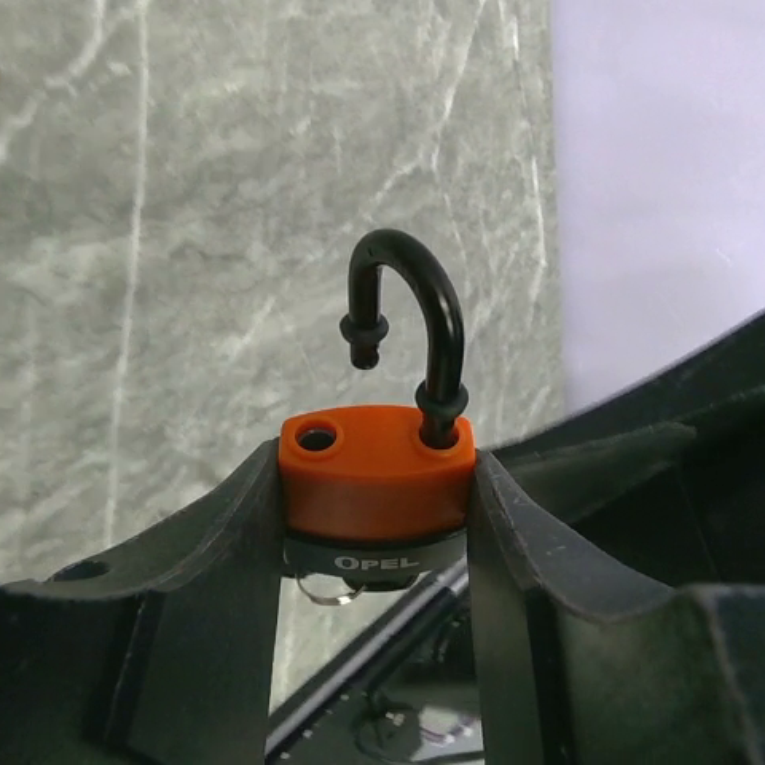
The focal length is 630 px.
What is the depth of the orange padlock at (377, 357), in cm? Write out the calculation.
Physical span ~ 7.6 cm
Endpoints: (377, 231), (377, 588)
Span in pixels = 588 - 231 = 357 px
Distance = focal length * physical span / span in pixels = 630 * 7.6 / 357 = 13.4 cm
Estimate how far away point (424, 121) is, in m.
0.436
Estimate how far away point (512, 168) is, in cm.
52.9
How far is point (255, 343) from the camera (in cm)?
35.8
